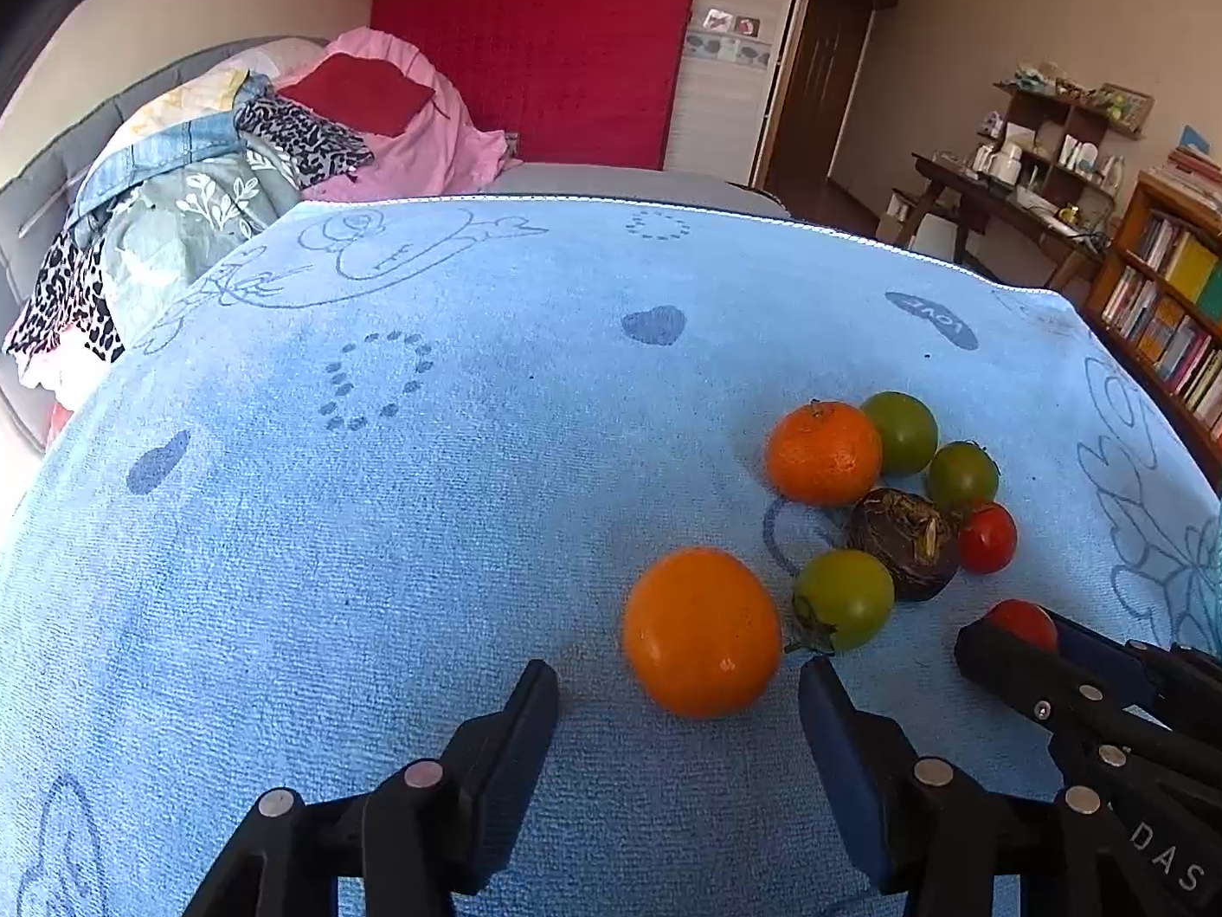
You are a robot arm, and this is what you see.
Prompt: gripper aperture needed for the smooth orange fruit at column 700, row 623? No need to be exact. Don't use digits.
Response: four centimetres

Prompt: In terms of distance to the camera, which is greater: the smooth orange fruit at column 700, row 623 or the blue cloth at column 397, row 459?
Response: the blue cloth

